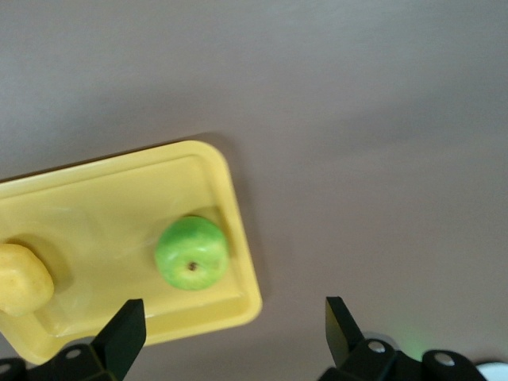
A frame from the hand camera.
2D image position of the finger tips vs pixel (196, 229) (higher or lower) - lower
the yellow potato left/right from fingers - left 0.245 metres
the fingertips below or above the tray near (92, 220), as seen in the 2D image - below
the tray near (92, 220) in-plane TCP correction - left 0.183 metres, up 0.002 metres
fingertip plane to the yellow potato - 0.174 metres
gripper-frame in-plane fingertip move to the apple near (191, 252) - left 0.055 metres, down 0.022 metres
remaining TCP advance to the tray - 0.205 metres
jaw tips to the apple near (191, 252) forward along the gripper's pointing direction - 0.158 metres
